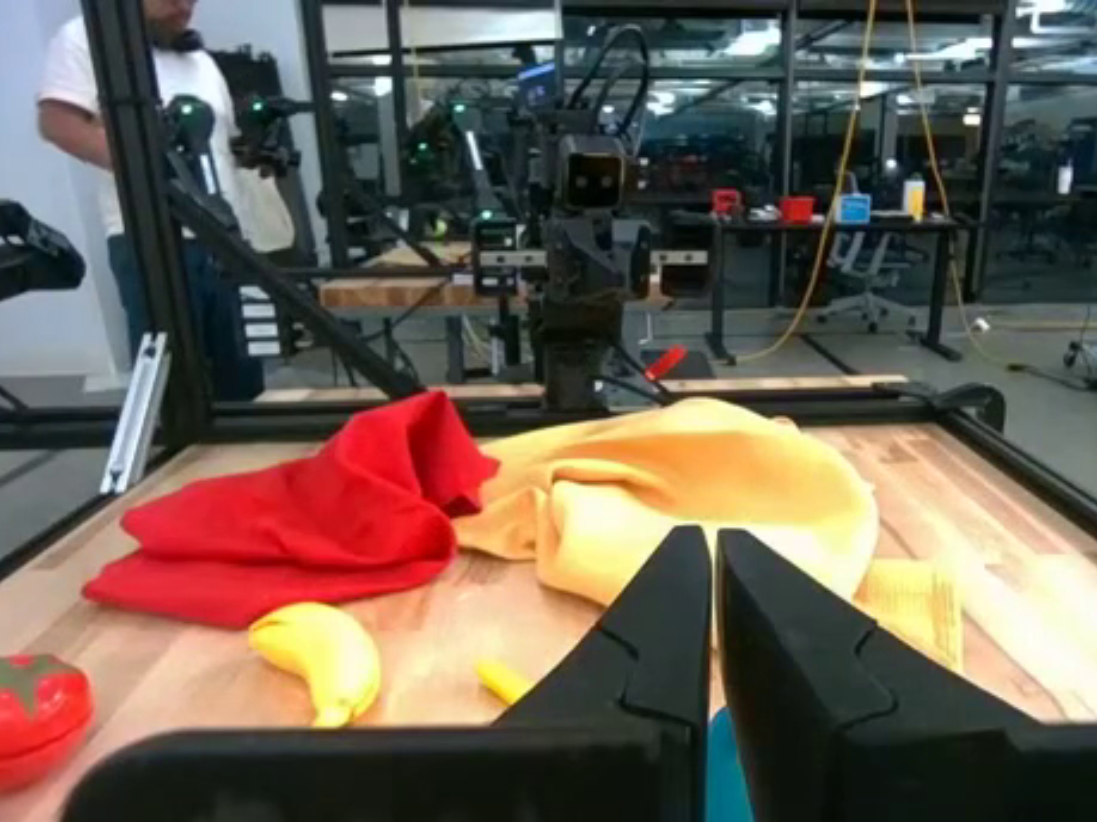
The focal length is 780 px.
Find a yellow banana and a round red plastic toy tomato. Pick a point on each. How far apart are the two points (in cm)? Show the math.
Yellow banana: pixel (311, 641), depth ≈ 38.6 cm
Round red plastic toy tomato: pixel (8, 718), depth ≈ 31.4 cm
Gap across the image ≈ 9.3 cm
Depth gap = 38.6 − 31.4 = 7.2 cm
Distance = √(gap across the image² + depth gap²) = √(9.3² + 7.2²) = 11.8 cm
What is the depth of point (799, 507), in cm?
52.8
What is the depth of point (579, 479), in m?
0.570
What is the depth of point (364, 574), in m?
0.487
